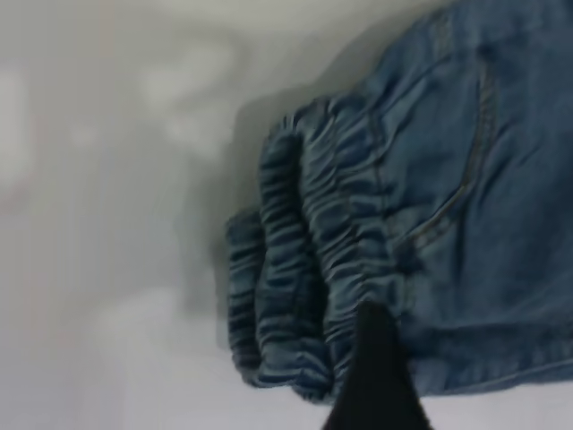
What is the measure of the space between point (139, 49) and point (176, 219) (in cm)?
7.7

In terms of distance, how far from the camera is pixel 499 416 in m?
0.34

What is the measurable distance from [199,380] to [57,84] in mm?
149

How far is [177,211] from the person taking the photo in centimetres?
25.5

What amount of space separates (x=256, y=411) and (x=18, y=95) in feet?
0.60

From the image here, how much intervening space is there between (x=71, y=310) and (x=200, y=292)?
5.7cm

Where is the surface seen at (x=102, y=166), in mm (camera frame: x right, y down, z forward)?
(-83, -24, 240)

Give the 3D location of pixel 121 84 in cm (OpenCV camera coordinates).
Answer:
(-7.4, -6.0, 23.9)

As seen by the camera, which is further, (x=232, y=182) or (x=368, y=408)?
(x=232, y=182)

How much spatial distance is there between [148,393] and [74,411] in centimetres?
3.2

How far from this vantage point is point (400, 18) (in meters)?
0.28

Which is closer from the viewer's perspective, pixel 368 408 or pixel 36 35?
pixel 368 408

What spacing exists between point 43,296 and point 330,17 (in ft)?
0.61

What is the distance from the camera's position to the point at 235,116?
261mm

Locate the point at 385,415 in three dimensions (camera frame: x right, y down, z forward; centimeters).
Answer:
(1.4, 2.9, 8.2)

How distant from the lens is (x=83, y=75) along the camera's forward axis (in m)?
0.23

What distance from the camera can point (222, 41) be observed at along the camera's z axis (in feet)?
0.83

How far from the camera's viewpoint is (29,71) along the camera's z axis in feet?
0.74

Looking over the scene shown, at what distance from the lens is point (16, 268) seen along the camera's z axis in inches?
9.12

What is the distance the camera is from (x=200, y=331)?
265 mm

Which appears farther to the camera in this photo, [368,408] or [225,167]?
[225,167]
